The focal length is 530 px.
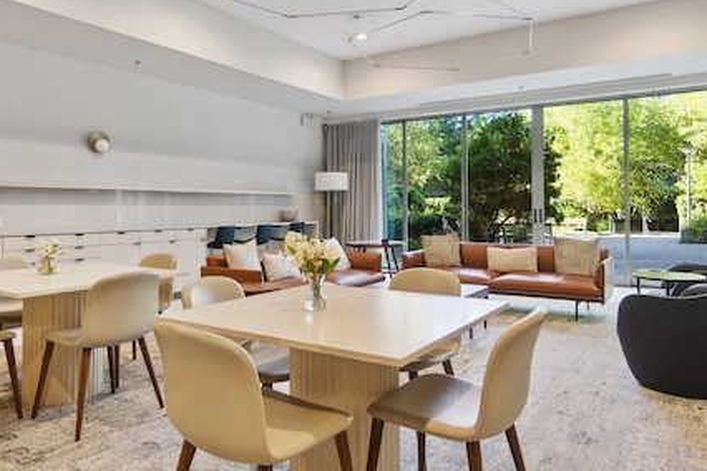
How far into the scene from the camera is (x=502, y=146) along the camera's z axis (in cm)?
828

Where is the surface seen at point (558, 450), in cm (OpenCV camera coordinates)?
(97, 102, 256)

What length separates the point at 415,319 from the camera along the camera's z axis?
6.82ft

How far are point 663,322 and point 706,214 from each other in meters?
4.86

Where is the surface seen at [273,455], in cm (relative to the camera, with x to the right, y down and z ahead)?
(-23, 63, 152)

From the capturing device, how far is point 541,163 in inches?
311

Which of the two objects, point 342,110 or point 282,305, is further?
point 342,110

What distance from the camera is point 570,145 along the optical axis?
7.78 metres

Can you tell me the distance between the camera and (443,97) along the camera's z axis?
7856mm

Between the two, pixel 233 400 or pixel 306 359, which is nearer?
pixel 233 400

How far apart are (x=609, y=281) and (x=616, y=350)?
121 cm

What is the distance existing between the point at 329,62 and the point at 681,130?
4.88 m

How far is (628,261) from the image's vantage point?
7448 mm

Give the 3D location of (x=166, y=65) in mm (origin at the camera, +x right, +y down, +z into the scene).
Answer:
(-2142, -1949, 5958)

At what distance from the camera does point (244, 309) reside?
2.27 m

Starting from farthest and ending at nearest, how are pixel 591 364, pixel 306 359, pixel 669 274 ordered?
pixel 669 274
pixel 591 364
pixel 306 359

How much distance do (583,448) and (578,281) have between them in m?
3.07

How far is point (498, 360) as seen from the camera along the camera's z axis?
1607 mm

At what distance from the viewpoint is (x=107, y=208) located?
6191 mm

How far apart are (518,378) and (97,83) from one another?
5951mm

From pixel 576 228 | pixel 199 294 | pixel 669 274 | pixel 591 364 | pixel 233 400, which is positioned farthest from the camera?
pixel 576 228

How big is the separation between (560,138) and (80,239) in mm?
6516

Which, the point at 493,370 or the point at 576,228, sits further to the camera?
the point at 576,228
